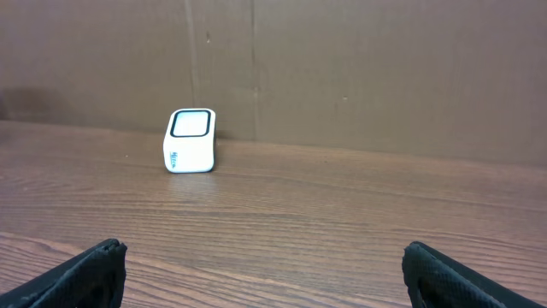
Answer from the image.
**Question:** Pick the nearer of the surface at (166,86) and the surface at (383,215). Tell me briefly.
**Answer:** The surface at (383,215) is nearer the lens.

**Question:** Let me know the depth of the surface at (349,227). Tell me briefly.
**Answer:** About 38.5 cm from the camera.

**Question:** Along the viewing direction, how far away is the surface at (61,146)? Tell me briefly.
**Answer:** It's 62.7 cm away.

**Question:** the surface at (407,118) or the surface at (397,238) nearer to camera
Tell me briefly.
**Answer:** Should be the surface at (397,238).

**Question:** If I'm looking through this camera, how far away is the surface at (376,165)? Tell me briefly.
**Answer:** The camera is 55.1 cm from the surface at (376,165).

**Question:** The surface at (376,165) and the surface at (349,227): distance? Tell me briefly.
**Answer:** Roughly 21.0 cm in a straight line.

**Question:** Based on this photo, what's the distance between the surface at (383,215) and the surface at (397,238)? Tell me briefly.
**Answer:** I'd say 4.8 cm.

